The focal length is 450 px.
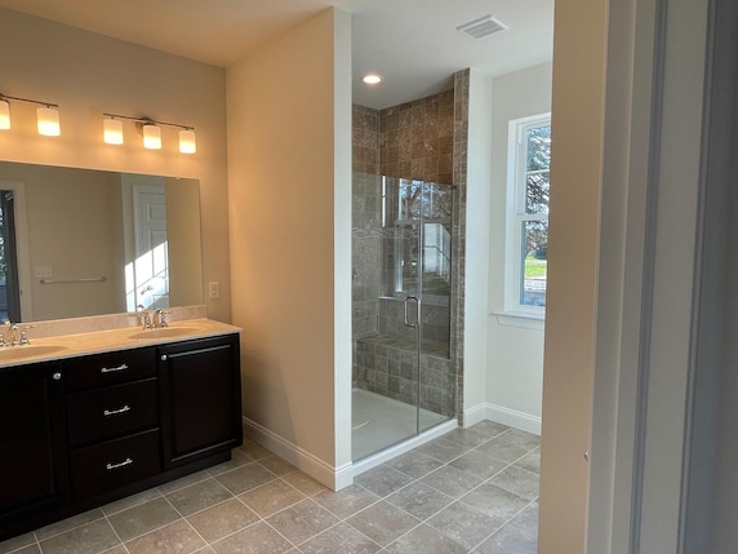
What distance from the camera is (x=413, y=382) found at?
3832 millimetres

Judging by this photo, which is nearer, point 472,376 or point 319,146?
point 319,146

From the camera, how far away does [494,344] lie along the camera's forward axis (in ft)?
12.0

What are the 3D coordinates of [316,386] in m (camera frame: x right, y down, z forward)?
(-0.33, 0.69, 2.79)

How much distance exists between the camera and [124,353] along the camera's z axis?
8.22 ft

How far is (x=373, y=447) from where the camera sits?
10.2 feet

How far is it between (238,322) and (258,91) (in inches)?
67.2

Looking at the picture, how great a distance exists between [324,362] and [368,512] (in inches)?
34.0

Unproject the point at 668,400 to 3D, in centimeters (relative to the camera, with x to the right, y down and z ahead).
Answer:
(35, 15, 53)

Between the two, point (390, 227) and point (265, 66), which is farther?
point (390, 227)

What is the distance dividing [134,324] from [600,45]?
3054 millimetres

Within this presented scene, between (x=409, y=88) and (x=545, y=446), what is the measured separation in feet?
10.1

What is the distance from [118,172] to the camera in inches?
117

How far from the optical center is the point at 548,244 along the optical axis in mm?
1681

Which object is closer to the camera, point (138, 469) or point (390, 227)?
point (138, 469)

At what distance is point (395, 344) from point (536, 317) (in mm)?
1213

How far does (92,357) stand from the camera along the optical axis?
239 centimetres

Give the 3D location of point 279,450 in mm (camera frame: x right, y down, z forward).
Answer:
(-631, 1215, 3121)

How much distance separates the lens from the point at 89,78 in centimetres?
278

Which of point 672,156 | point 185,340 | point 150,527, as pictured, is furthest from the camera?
point 185,340

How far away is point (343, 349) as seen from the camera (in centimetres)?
270

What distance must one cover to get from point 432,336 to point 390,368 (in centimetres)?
50

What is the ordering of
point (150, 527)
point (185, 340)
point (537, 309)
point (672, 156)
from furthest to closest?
point (537, 309) > point (185, 340) > point (150, 527) > point (672, 156)
